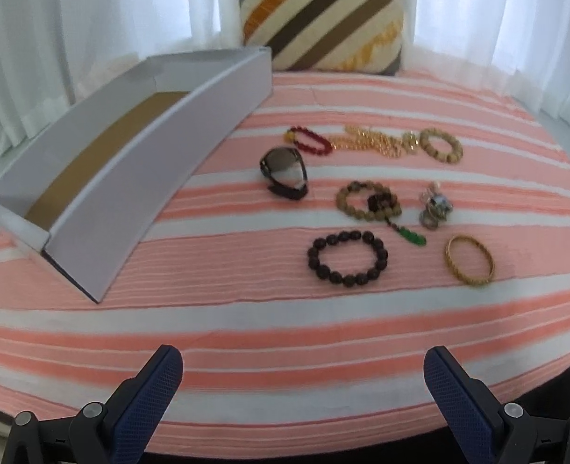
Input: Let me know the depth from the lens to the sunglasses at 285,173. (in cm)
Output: ~37.5 cm
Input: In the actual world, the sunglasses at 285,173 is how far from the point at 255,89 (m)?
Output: ~0.210 m
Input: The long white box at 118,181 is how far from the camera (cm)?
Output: ~26.1 cm
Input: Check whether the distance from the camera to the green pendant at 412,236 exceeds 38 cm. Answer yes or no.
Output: no
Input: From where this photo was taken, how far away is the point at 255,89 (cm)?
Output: ~47.1 cm
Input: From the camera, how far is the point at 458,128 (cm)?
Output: ~47.3 cm
